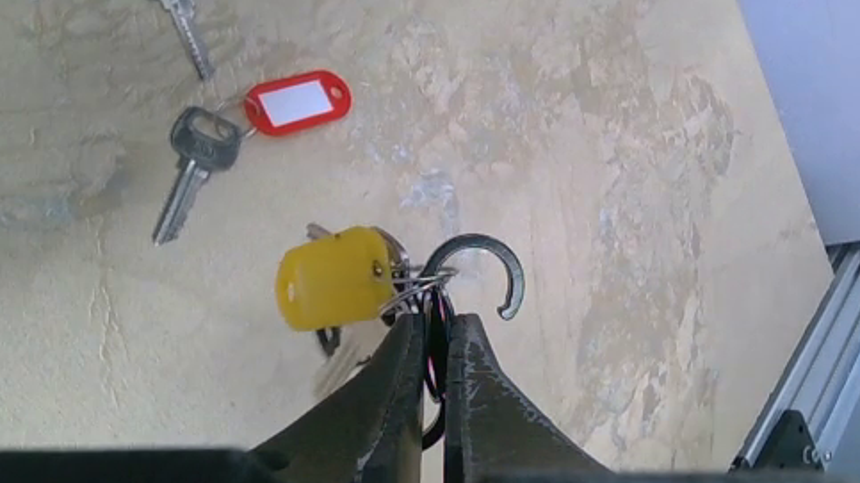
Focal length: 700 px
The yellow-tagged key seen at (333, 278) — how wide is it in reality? 27 millimetres
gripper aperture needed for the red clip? 22 millimetres
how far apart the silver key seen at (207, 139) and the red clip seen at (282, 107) 32 millimetres
